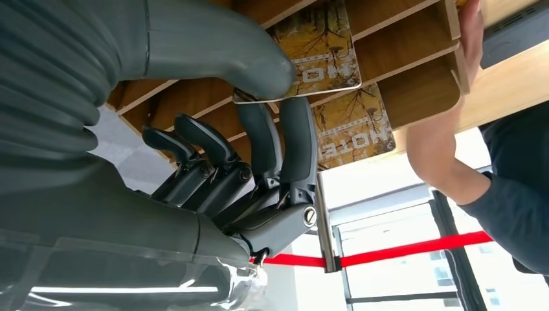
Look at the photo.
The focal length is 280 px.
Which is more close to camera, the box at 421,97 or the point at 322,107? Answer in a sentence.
Comparing the box at 421,97 with the point at 322,107, the nearer to the camera is the box at 421,97.
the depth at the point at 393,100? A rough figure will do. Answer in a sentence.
In this image, the depth of the point at 393,100 is roughly 6 in.
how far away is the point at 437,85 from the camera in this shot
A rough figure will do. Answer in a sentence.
In this image, the depth of the point at 437,85 is roughly 6 in.
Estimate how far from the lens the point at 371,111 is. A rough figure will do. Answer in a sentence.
The distance between the lens and the point at 371,111 is 6 in.
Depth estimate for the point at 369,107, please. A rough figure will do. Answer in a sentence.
The photo places the point at 369,107 at a depth of 6 in.
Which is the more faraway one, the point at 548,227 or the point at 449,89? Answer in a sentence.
Comparing how far the point at 548,227 and the point at 449,89 are from the camera, the farther is the point at 548,227.
